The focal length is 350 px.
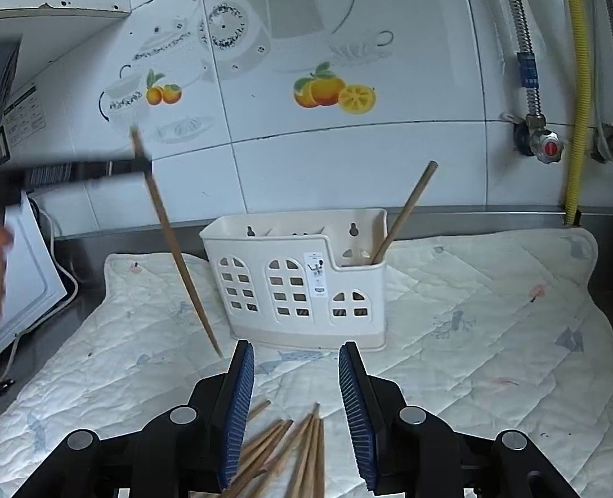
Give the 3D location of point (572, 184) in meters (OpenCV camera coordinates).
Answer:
(0.338, -0.085, 0.340)

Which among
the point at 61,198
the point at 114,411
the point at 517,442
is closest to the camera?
the point at 517,442

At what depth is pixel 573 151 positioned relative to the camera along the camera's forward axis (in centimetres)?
32.3

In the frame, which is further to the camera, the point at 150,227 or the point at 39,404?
the point at 150,227

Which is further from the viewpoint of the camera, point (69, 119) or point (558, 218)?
point (69, 119)

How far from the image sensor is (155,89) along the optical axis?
1.435ft

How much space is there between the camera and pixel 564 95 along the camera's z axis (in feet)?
1.002

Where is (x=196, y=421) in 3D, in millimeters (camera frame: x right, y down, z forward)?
(-26, 41, 72)

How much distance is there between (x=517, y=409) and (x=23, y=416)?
0.569 metres

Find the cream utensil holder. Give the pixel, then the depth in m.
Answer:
[294,283], 0.348 m

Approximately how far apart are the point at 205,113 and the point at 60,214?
0.435 meters

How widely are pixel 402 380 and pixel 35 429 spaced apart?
1.430 feet

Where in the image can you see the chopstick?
(176, 247)

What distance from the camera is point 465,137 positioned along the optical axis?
37.2cm

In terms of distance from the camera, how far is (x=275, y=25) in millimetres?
364

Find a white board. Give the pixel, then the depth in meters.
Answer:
(29,270), 0.505 meters

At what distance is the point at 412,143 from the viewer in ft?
1.294

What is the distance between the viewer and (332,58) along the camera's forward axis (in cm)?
37.1

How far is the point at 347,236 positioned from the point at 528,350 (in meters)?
0.240

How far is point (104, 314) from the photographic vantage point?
51.6cm

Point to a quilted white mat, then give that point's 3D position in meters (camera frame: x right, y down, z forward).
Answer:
[491, 349], at (0.201, 0.106, 0.327)
